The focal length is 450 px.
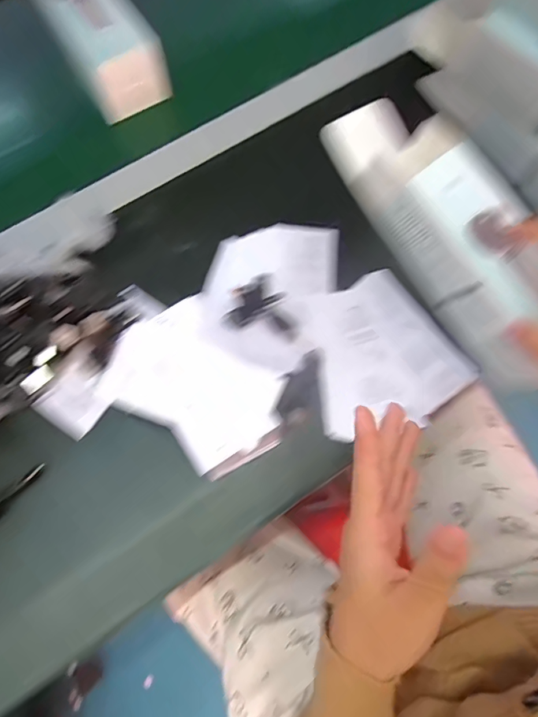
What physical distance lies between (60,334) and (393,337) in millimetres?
263

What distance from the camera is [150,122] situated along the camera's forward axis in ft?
1.599

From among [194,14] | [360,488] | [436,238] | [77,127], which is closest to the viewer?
[360,488]

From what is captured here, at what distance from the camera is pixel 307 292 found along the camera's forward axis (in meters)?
0.391

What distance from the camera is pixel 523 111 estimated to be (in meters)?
0.374

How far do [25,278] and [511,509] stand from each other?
0.501 m

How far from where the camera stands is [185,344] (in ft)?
1.085

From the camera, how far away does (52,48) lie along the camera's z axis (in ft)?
1.533

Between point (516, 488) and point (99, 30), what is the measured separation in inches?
23.97

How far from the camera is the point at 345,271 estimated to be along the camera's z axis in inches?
16.04

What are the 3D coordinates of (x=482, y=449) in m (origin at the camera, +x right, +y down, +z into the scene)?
(0.230, 0.100, 0.490)

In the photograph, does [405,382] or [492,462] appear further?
[492,462]

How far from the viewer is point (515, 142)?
1.317ft

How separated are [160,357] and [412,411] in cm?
20.2

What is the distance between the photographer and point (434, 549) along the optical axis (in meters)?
0.217

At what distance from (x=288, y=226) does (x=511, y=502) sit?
1.186 ft

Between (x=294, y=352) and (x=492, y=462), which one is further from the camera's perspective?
(x=492, y=462)

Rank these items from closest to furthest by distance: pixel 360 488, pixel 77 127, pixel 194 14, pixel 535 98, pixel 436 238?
pixel 360 488, pixel 436 238, pixel 535 98, pixel 77 127, pixel 194 14

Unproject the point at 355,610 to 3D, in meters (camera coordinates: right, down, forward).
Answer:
(0.048, 0.141, 0.249)

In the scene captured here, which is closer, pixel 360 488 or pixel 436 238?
pixel 360 488

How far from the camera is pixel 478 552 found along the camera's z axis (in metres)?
0.472

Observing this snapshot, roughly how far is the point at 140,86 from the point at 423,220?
1.009 ft

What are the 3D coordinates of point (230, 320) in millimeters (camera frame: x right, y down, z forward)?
(-30, -28, 350)
